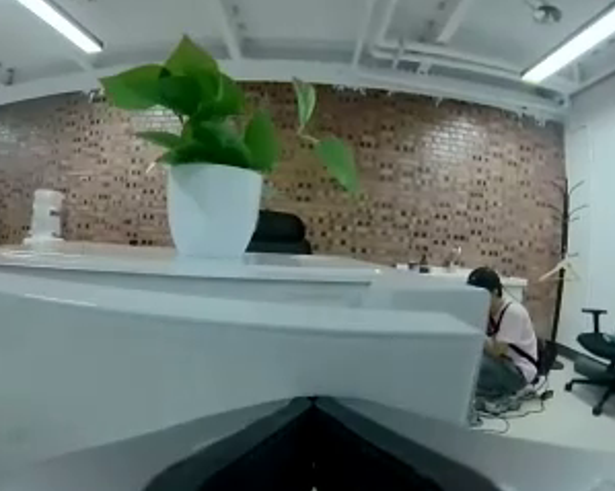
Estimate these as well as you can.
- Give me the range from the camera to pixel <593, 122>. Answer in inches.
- Looks like 92.5 in.
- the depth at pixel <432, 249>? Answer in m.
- Roughly 2.874 m.
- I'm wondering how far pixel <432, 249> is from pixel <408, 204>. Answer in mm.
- My estimate is 504 mm.
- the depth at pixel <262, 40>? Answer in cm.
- The depth is 286.6 cm.
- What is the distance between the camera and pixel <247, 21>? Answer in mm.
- It's roughly 2576 mm from the lens.
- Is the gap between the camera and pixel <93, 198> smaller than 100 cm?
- No
